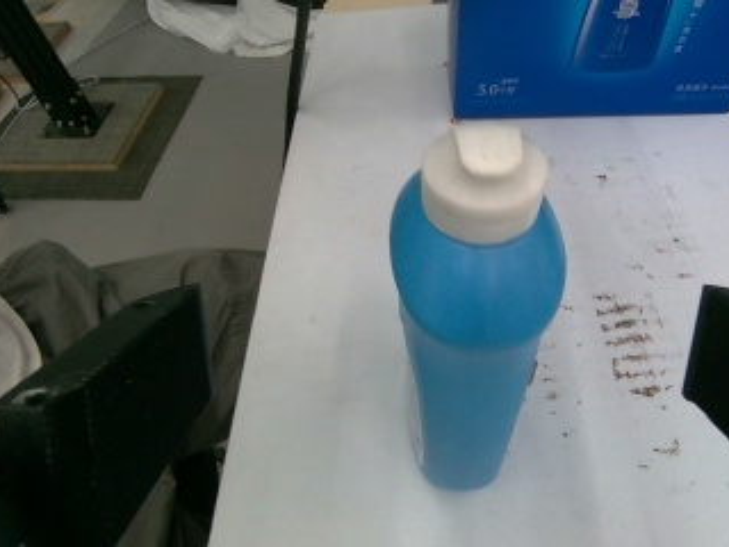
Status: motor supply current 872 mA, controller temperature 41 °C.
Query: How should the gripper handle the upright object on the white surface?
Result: It should close its jaws gently around the middle of the body, avoiding the cap, and keep the object upright while lifting it.
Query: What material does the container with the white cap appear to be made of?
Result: Most likely plastic
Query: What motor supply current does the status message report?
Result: The reported motor supply current is 872 mA.
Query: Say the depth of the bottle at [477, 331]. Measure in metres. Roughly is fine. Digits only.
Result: 0.13
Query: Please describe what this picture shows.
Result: A blue bottle with a white cap stands on a marked white surface between dark gripper jaws, with a blue printed box behind it and a grey floor to the left.
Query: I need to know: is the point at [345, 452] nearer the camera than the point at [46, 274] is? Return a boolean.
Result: True
